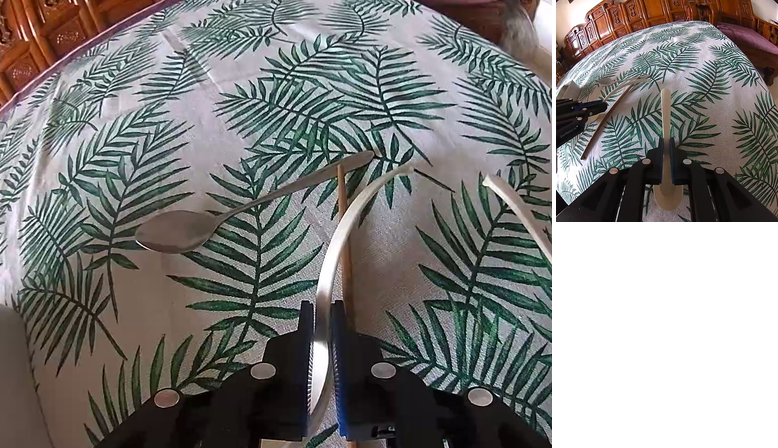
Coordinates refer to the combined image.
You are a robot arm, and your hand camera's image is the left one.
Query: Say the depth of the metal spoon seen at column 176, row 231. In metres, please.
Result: 0.173 m
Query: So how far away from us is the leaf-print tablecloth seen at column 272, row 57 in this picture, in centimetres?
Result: 25.9 cm
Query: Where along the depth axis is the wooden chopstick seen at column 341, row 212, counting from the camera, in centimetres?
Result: 16.4 cm
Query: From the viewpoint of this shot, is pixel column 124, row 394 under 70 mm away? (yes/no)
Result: No
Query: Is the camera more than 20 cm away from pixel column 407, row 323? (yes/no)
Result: No
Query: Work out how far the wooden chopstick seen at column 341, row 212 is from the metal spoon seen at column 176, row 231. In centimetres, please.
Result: 9.4 cm
